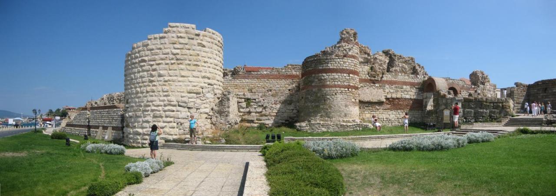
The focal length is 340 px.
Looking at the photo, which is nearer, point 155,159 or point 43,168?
point 43,168

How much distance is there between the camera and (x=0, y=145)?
1003 cm

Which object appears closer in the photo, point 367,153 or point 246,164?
point 246,164

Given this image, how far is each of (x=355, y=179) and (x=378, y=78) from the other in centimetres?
1635

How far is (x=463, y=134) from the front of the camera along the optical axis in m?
15.5

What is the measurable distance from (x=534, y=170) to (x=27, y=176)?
394 inches

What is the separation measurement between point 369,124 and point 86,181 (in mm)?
15648

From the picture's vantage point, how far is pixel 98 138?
2114 centimetres

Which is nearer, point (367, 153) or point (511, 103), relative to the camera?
point (367, 153)

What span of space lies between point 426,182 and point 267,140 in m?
7.75

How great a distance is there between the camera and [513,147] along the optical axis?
390 inches

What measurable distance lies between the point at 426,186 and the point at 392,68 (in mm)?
19729

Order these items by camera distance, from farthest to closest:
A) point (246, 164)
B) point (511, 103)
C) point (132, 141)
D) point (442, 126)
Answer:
point (511, 103) → point (442, 126) → point (132, 141) → point (246, 164)

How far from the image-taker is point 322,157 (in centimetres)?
1030

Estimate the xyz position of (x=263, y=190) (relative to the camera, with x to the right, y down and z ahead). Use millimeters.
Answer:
(-239, 1567, 5691)

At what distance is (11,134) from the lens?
33.0 m

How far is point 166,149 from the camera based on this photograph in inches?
529

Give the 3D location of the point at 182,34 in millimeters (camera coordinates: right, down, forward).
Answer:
(-4127, -2751, 14477)

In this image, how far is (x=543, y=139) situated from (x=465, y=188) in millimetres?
7181

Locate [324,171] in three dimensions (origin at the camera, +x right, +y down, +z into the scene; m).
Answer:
(0.94, 1.49, 6.82)

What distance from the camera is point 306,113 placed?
1975 centimetres

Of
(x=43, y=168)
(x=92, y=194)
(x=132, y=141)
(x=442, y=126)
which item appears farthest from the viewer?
(x=442, y=126)

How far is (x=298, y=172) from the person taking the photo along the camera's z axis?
22.5 feet
